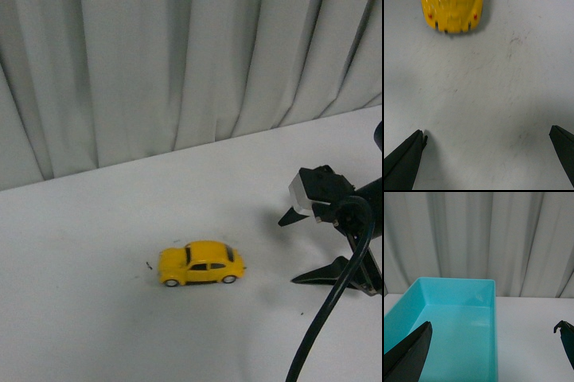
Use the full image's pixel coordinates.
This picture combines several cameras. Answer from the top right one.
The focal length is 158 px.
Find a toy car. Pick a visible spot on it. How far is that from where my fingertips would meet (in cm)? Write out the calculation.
Where the fingertips would meet: at (479, 132), depth: about 10.0 cm
Toy car: at (452, 16), depth: about 11.0 cm
Forward = object depth - fingertip depth = 11.0 - 10.0 = 1.0 cm
Right of the fingertips: about -1.8 cm
Down from the fingertips: about -7.9 cm
Total distance = sqrt(forward^2 + right^2 + down^2) = sqrt(1.0^2 + (-1.8)^2 + (-7.9)^2) = 8.2 cm
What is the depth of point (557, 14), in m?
0.146
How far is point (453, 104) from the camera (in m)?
0.111
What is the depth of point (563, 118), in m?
0.121
